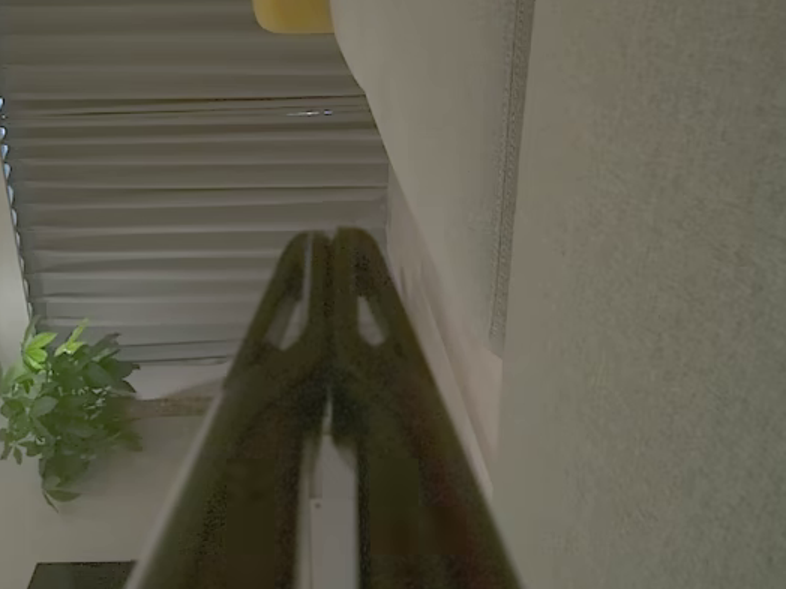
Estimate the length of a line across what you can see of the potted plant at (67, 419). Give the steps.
Actual span ≈ 76.4 cm
Endpoints: (60, 332), (74, 498)
Span in the image = √((74 - 60)² + (498 - 332)²) = 167 px
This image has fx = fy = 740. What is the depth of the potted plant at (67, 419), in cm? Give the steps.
Depth = focal length · actual span / span in the image = 740 · 76.4 / 167 = 338.5 cm
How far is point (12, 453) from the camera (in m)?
3.375
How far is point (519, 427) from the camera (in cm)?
39.4
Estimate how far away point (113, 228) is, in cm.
390.9
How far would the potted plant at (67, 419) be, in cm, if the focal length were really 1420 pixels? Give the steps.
Depth = focal length · actual span / span in the image = 1420 · 76.4 / 167 = 649.6 cm
